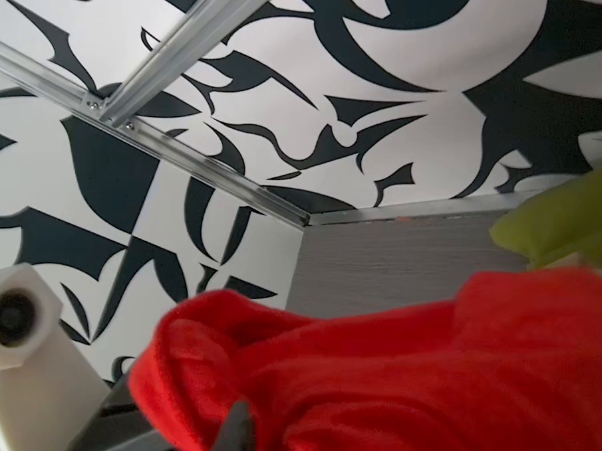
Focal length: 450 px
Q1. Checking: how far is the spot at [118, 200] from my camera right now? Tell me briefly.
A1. About 72.7 cm from the camera.

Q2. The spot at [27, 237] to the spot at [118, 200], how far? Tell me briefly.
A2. Around 13.5 cm.

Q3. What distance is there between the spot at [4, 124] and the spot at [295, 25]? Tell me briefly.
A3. ~48.1 cm

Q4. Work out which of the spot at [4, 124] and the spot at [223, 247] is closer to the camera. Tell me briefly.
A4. Should be the spot at [4, 124].

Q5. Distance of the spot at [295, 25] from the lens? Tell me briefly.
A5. Around 41.1 cm.

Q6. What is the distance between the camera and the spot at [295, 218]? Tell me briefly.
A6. About 90.7 cm from the camera.

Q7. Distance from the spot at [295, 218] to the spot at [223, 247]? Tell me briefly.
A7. Around 15.8 cm, point to point.

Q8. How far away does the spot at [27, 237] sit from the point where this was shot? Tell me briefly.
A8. I'd say 65.2 cm.

